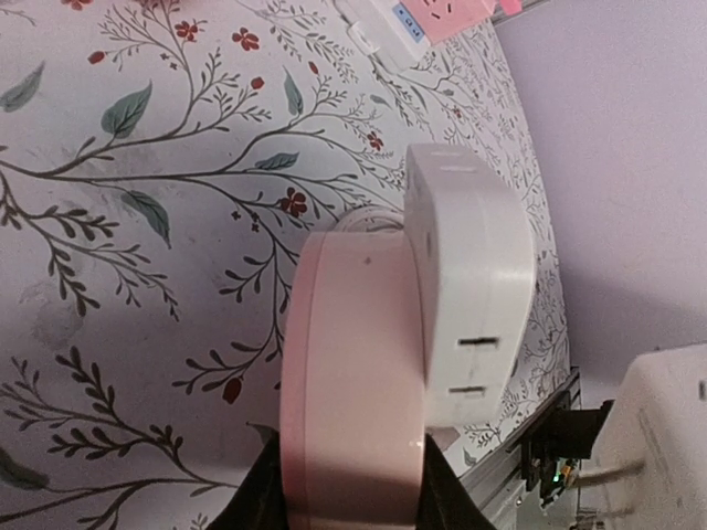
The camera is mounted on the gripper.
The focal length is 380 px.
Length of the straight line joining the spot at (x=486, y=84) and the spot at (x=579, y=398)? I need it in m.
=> approx. 0.526 metres
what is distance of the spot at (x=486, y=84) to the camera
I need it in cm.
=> approx. 45.9 centimetres
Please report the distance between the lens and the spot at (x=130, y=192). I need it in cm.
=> approx. 12.2 centimetres
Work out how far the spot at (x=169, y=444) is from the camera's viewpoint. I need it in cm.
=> approx. 11.4 centimetres
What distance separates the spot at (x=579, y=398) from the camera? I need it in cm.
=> approx. 53.5 centimetres
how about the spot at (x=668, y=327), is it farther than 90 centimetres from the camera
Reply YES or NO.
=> NO
